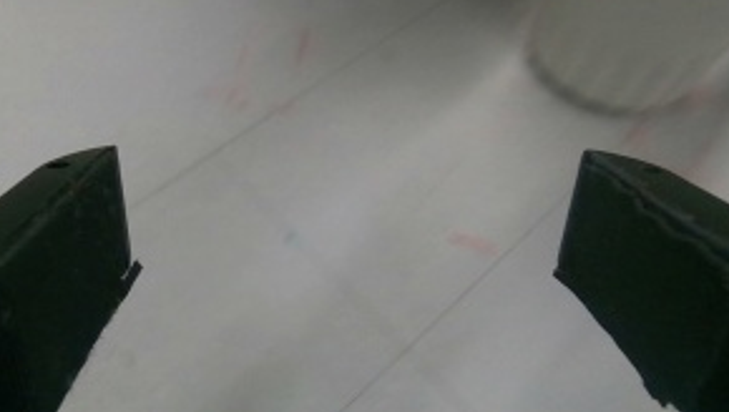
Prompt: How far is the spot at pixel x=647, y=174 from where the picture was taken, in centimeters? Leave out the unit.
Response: 9.1

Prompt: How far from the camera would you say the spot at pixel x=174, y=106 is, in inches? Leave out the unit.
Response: 7.8

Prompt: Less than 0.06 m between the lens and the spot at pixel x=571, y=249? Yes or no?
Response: no

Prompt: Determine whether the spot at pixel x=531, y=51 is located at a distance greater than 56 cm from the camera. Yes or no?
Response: no

